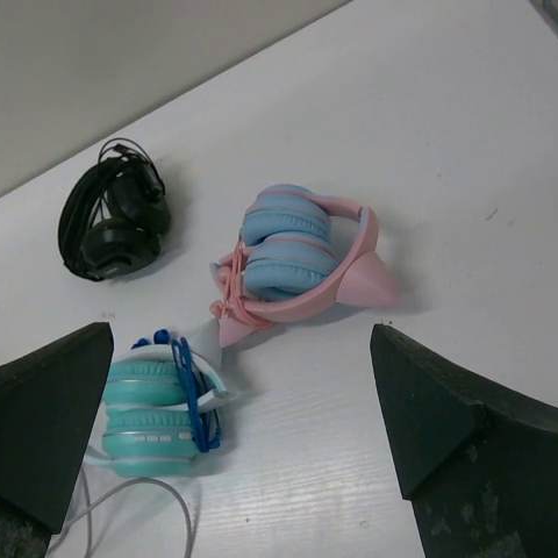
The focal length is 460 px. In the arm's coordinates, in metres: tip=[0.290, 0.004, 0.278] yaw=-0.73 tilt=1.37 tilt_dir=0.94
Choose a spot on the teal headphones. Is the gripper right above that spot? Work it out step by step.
Teal headphones: pixel (165, 392)
Spot straight below the gripper: (404, 438)
Offset right in the image ≈ -0.188 m
Offset up in the image ≈ 0.042 m
Image right, in the arm's axes = (cos(yaw), sin(yaw)) = (cos(-0.73), sin(-0.73)) = (0.745, -0.667)
Image up, in the arm's axes = (-sin(yaw), cos(yaw)) = (0.667, 0.745)
Move = offset right × image right + offset up × image up = -0.188 × (0.745, -0.667) + 0.042 × (0.667, 0.745) = (-0.112, 0.157) m
New position = tip + move = (0.290, 0.004) + (-0.112, 0.157) = (0.178, 0.161) m
Length of the move = √((-0.112)² + 0.157²) = 0.193 m
Lined up (within 0.02 m)? 0.193 ≥ 0.02, so no
